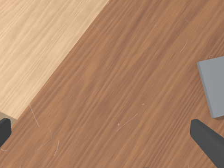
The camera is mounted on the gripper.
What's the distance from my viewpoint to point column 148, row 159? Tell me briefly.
From the viewpoint of this photo, point column 148, row 159 is 21.2 centimeters away.
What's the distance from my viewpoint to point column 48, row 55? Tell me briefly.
From the viewpoint of this photo, point column 48, row 55 is 112.5 centimeters away.
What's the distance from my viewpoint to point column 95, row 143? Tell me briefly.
From the viewpoint of this photo, point column 95, row 143 is 20.8 centimeters away.
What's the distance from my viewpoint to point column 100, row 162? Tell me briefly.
From the viewpoint of this photo, point column 100, row 162 is 20.6 centimeters away.
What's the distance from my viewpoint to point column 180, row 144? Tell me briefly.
From the viewpoint of this photo, point column 180, row 144 is 21.8 centimeters away.
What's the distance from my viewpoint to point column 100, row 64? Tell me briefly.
From the viewpoint of this photo, point column 100, row 64 is 21.8 centimeters away.
